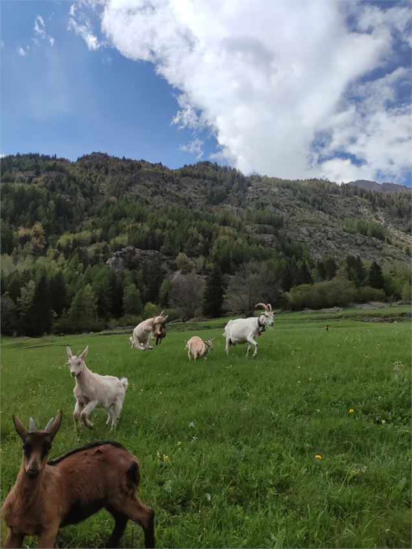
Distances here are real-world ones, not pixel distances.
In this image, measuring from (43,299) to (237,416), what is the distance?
278 ft

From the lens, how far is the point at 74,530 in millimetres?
3787

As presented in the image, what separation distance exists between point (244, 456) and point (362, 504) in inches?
76.7

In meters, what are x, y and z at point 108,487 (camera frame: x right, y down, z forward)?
(-1.09, 2.35, 3.25)

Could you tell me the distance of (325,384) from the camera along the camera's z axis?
9.27 meters

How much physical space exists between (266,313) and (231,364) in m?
3.49

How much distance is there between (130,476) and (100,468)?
0.36m

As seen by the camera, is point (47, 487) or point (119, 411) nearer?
point (47, 487)

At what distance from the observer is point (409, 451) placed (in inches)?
230

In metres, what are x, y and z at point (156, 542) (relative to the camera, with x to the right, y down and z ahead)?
(-0.62, 3.35, 3.67)

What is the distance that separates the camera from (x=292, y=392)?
28.8ft

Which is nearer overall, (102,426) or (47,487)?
(47,487)

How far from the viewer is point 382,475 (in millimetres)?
5031

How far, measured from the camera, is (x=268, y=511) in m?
4.18

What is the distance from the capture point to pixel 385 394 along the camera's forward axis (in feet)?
27.1

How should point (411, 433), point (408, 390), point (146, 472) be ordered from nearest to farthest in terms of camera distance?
point (146, 472)
point (411, 433)
point (408, 390)

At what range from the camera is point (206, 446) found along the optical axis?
5.88 meters

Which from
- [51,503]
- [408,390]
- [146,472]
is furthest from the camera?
[408,390]

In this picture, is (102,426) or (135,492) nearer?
(135,492)

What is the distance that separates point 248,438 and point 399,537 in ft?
9.43

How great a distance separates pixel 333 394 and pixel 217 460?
4.69 metres

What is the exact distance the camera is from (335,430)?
6504mm

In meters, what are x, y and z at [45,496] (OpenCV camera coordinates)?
(-1.61, 2.24, 2.96)
